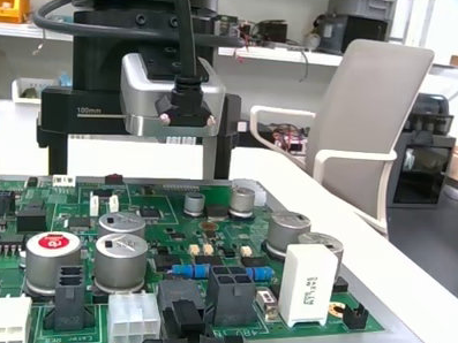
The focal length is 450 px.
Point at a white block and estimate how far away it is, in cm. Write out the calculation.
Pixel: (308, 281)
Edge pixels: (299, 324), (316, 243)
Span in pixels = √((316 − 299)² + (324 − 243)²) = 83 px
Actual span ≈ 2.9 cm
Distance from the camera = focal length × actual span / span in pixels = 450 × 2.9 / 83 = 15.7 cm
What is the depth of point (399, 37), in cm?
290.4
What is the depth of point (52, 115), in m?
0.294
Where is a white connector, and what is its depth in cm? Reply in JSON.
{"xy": [134, 318], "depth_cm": 13.9}
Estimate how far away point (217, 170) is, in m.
0.382
